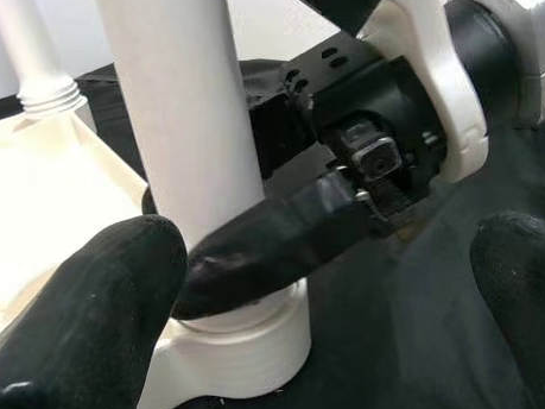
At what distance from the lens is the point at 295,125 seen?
15.5cm

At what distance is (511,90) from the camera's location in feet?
0.478

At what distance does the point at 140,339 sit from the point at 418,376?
15.4cm

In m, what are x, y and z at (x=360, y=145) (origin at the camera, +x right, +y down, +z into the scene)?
(0.024, -0.016, 0.129)

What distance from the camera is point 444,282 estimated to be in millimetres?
236

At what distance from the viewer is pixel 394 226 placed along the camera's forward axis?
0.135 meters

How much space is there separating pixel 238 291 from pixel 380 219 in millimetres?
44

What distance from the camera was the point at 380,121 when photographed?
0.435 ft

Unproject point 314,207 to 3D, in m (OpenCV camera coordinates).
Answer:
(0.011, 0.001, 0.126)

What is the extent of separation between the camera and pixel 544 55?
137 millimetres

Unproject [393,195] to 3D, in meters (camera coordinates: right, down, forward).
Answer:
(0.034, -0.003, 0.135)

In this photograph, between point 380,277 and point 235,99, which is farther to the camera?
point 380,277

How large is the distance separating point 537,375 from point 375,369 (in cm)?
13.2

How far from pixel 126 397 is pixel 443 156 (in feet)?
0.352

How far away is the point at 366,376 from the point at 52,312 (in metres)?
0.163

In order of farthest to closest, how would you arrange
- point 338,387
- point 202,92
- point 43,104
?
point 43,104, point 338,387, point 202,92

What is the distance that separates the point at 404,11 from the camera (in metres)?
0.119

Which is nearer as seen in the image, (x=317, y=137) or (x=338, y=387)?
(x=317, y=137)

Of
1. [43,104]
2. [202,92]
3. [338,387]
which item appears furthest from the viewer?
[43,104]

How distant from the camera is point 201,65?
0.424 ft

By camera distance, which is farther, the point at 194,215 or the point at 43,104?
the point at 43,104

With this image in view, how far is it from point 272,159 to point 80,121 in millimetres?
253

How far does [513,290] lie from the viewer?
0.274 ft
